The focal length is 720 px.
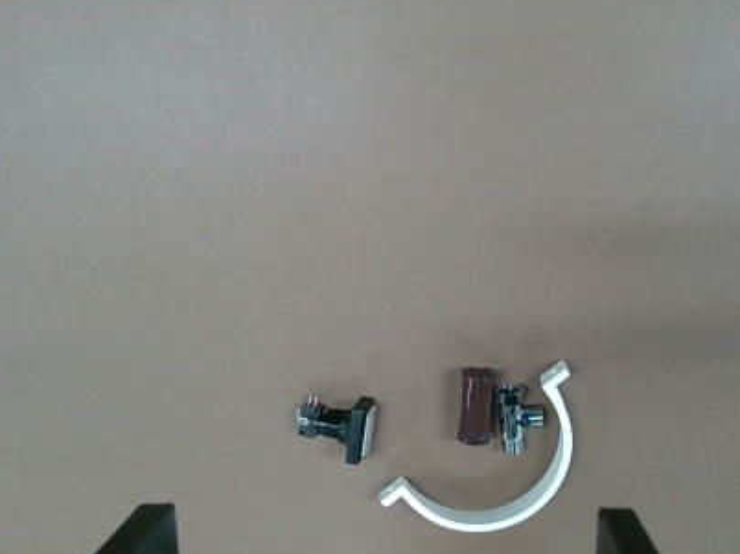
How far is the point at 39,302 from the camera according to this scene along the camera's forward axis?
2.070 ft

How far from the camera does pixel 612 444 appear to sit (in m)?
0.613

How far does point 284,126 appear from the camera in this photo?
0.587 m

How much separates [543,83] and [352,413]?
1.024 ft

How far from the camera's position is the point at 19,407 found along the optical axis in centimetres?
65.0

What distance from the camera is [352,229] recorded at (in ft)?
1.961

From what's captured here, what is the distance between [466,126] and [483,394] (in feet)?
0.727

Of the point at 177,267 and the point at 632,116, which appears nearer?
the point at 632,116

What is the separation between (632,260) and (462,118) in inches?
7.26

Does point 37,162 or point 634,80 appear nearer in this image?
point 634,80

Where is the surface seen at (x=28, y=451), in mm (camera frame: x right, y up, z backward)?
(-302, -155, -657)

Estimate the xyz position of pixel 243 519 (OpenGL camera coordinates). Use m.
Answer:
(-0.113, -0.219, -0.653)

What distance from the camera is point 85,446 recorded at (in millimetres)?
652

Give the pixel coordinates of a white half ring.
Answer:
(520, 510)

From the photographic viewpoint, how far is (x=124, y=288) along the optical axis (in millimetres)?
623

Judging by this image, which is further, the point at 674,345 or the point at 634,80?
the point at 674,345

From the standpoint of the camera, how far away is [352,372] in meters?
0.620

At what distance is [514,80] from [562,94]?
41mm
